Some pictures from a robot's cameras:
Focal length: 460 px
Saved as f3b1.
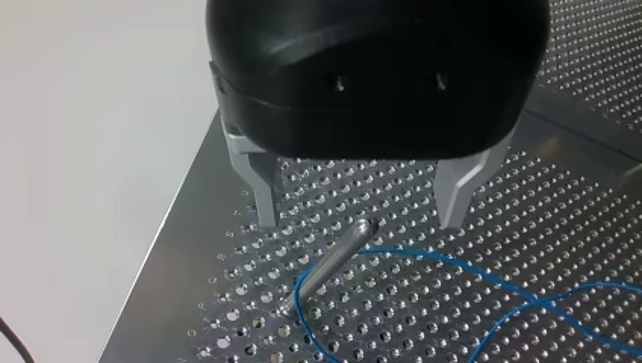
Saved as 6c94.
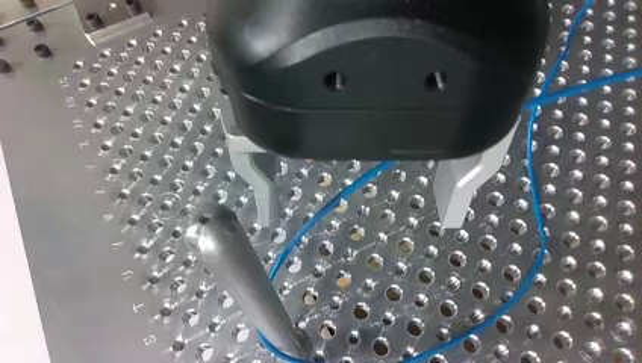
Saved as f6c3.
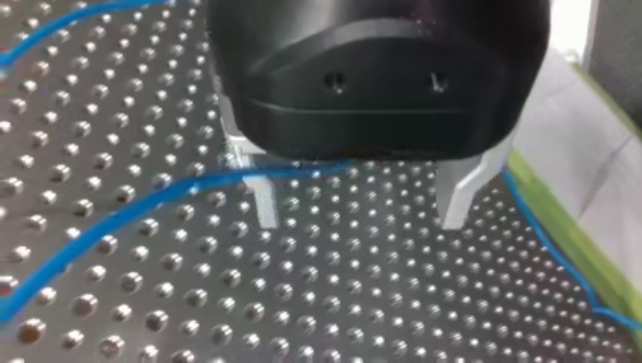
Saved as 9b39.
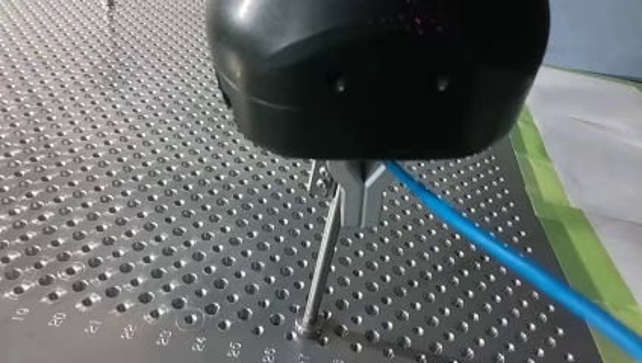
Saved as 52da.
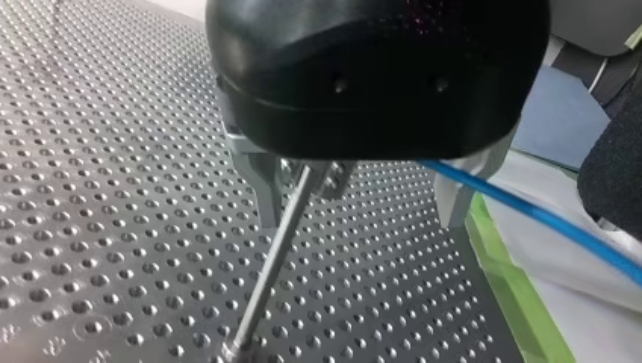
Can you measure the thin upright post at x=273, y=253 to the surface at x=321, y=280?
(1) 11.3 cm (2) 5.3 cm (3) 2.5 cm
(1) 11.3 cm
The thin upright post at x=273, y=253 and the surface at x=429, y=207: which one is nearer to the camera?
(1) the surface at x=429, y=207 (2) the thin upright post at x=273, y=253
(2) the thin upright post at x=273, y=253
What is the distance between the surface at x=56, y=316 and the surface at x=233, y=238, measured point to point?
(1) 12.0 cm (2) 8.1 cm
(1) 12.0 cm
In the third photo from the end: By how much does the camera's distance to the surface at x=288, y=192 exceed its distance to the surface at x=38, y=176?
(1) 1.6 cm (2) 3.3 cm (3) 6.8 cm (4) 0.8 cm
(3) 6.8 cm
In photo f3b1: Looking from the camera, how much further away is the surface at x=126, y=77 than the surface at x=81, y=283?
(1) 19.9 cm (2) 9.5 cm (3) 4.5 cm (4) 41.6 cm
(2) 9.5 cm
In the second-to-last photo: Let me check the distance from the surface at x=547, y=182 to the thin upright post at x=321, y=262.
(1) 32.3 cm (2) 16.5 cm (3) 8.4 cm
(1) 32.3 cm
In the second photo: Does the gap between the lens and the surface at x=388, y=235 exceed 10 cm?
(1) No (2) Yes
(2) Yes
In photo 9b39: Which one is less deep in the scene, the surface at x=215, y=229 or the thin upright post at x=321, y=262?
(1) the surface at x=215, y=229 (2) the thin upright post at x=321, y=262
(2) the thin upright post at x=321, y=262
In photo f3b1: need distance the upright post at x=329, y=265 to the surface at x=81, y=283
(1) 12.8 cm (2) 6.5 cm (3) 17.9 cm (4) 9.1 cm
(3) 17.9 cm
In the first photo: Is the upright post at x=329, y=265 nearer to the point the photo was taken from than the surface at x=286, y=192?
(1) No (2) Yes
(2) Yes
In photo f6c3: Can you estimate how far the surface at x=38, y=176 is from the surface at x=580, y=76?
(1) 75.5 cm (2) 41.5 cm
(1) 75.5 cm
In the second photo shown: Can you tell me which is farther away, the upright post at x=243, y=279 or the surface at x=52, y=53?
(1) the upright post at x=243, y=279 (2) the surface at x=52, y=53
(2) the surface at x=52, y=53
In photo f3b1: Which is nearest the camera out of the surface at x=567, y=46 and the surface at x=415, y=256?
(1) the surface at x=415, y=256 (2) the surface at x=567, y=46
(1) the surface at x=415, y=256
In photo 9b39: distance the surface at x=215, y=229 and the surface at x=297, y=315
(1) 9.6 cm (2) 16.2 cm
(1) 9.6 cm
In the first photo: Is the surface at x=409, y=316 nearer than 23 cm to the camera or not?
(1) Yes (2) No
(2) No
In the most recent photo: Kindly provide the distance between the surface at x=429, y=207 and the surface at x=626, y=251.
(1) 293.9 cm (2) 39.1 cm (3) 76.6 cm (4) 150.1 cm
(2) 39.1 cm
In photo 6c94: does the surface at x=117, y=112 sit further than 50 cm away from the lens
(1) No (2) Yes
(1) No
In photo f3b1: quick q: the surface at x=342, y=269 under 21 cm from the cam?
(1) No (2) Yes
(1) No
